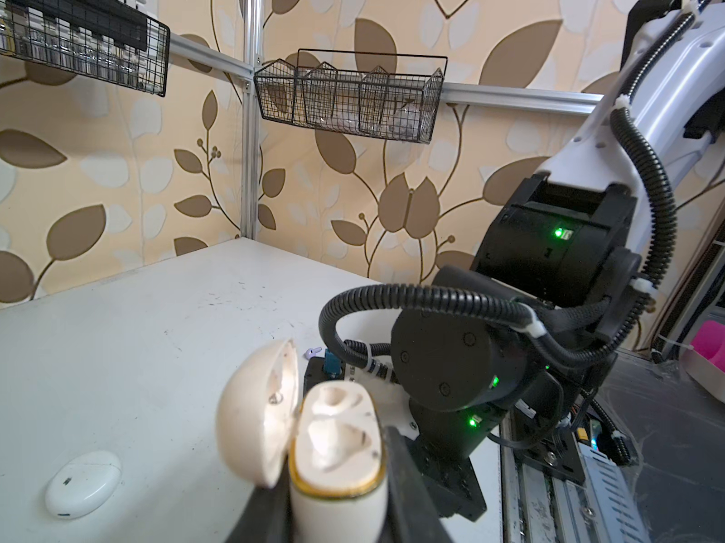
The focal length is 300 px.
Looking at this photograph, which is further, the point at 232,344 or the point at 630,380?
the point at 630,380

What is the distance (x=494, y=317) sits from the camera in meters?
0.138

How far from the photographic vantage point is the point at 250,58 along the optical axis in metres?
0.763

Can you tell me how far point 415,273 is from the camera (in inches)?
30.92

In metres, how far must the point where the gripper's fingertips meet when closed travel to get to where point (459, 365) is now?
0.084

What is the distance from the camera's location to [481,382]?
0.148 meters

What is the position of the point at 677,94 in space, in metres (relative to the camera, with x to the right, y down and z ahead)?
(0.214, -0.113, 0.223)

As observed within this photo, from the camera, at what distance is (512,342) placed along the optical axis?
154mm

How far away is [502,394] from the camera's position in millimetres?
166

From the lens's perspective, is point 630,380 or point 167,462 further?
point 630,380

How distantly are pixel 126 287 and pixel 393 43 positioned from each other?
2.353 feet

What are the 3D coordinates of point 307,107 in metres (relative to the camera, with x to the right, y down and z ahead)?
(-0.132, -0.363, 0.707)

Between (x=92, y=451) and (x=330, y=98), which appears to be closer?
(x=92, y=451)

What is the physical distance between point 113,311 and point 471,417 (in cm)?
54.2

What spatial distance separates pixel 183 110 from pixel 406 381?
2.455 feet

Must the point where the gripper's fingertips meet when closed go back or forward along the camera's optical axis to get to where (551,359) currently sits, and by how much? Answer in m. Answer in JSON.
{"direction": "forward", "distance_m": 0.071}

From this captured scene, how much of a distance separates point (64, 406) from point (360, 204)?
65.6cm

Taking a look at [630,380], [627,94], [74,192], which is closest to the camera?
[627,94]

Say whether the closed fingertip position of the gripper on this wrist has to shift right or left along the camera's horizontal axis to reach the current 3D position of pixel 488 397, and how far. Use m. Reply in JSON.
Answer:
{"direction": "right", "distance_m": 0.071}

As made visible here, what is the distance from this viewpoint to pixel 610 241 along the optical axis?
0.186m

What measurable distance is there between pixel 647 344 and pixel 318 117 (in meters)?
0.818

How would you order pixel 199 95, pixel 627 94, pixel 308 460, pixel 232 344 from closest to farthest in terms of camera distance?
pixel 308 460 → pixel 627 94 → pixel 232 344 → pixel 199 95

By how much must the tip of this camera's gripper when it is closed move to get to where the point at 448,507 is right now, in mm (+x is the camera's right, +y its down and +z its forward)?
(67, 102, 120)

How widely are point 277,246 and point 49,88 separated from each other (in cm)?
57.5

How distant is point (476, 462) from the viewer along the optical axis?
1.152 ft

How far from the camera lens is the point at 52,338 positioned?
0.391m

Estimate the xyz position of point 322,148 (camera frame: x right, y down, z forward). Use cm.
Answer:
(-10.7, -30.2, 79.1)
